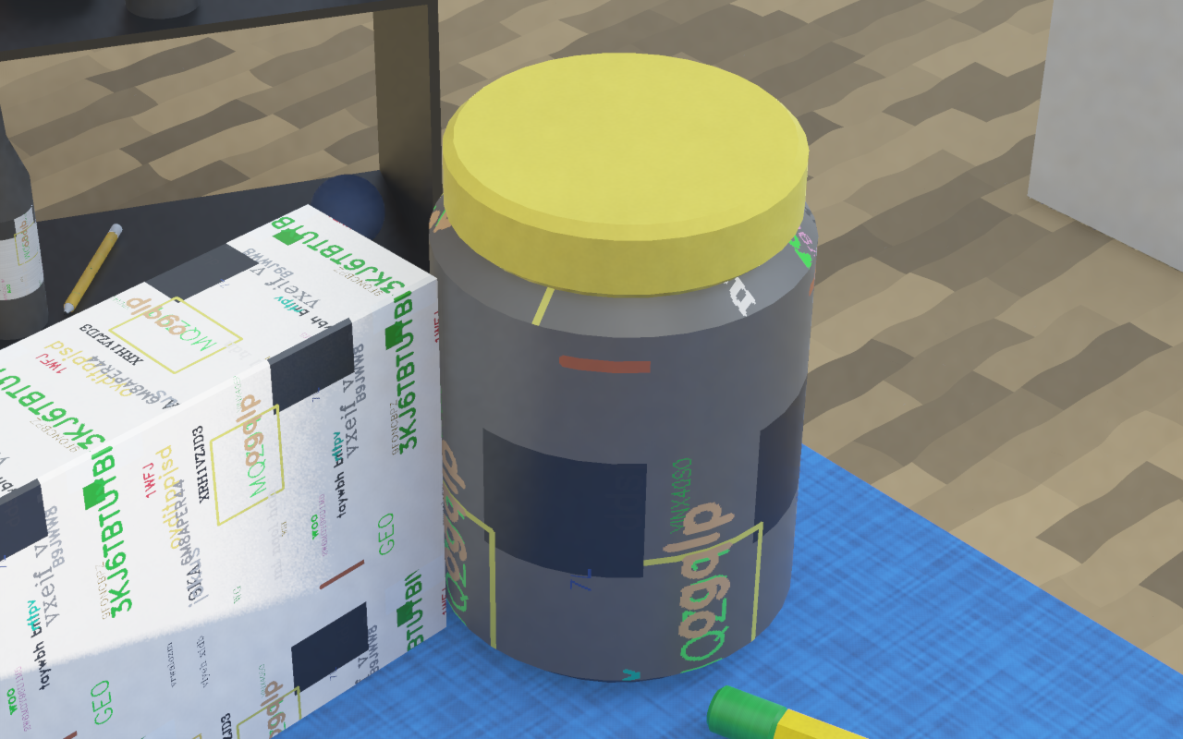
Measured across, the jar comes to 6.8 centimetres.
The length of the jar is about 12.0 centimetres.
